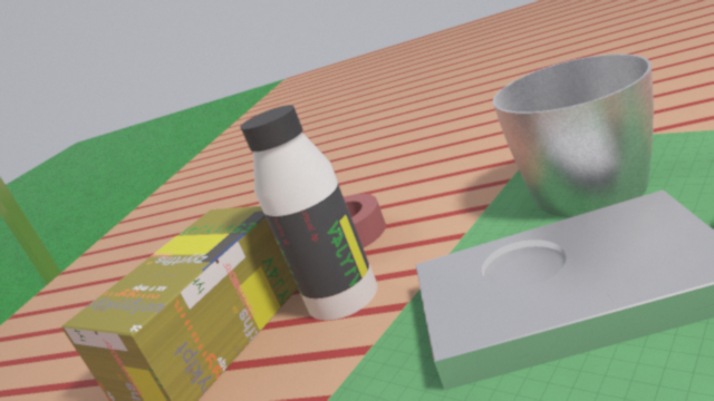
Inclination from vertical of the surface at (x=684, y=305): 0 deg
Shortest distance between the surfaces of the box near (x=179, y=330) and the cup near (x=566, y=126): 0.14 m
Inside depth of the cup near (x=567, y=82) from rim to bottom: 0.06 m
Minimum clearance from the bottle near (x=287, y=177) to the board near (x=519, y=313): 0.03 m
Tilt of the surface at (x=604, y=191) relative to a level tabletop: 79 deg
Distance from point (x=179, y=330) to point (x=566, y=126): 0.22 m
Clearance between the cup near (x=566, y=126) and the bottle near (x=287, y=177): 0.10 m
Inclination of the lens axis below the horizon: 22 deg
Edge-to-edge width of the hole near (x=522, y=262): 0.04 m
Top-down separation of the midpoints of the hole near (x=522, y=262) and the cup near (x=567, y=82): 0.10 m
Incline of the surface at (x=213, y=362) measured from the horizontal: 90 deg
